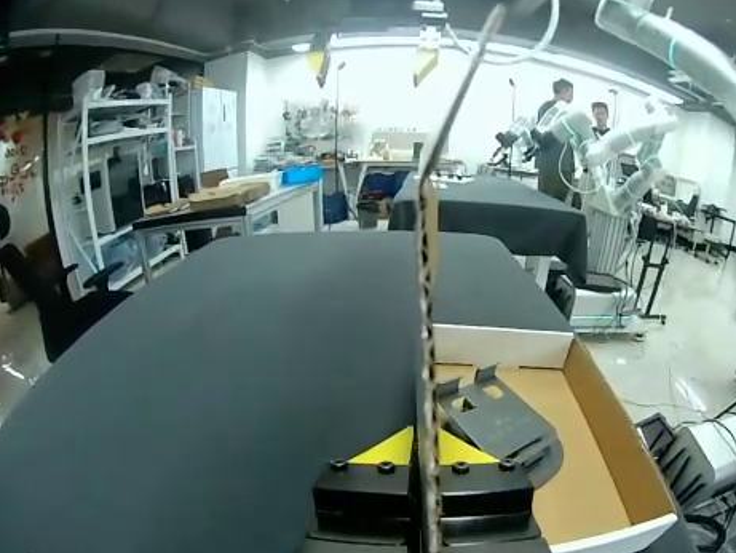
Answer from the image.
I need to know: is the spot at (495, 473) nearer the camera than the spot at (193, 87) is? Yes or no?
Answer: yes
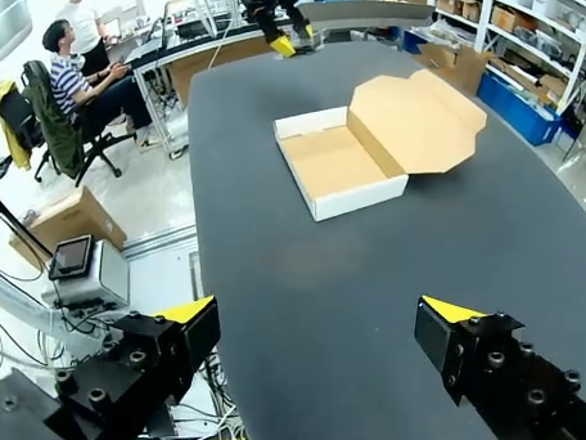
I need to know: is the spot at (180, 191) nearer the camera than the spot at (357, 111) is? Yes or no?
Answer: no
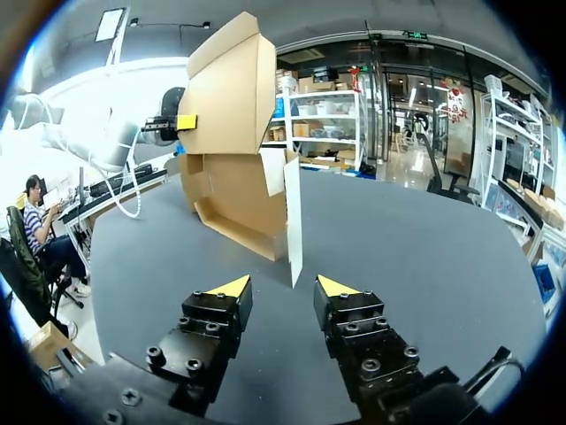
I need to know: is the spot at (299, 245) nearer the camera than the spot at (232, 367) is? Yes or no?
Answer: no
